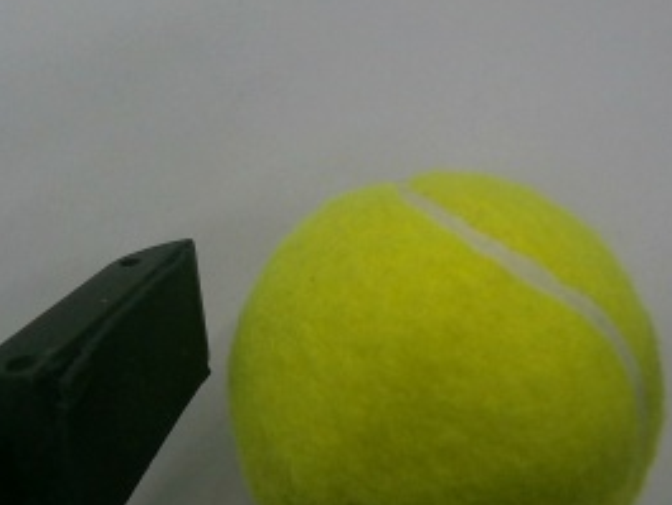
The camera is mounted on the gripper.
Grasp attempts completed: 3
Input: distance camera the ball at pixel 447,369
Use a full sentence.
Output: The depth of the ball at pixel 447,369 is 6.3 centimetres.
Input: am i right that pixel 277,77 is further from camera than pixel 510,272
(Y/N)
Output: Y
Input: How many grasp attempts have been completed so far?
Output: 3 grasp attempts
Input: Determine whether pixel 472,280 is positioned farther from the camera than pixel 77,166. (Y/N)
Output: N
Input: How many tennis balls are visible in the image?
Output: There is one tennis ball visible in the image.
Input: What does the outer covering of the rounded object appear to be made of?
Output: The outer covering appears to be made of fuzzy felt.
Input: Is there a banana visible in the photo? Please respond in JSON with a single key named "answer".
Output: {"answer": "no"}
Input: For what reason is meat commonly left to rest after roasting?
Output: Meat is commonly rested so that it retains more of its juices when it is carved.
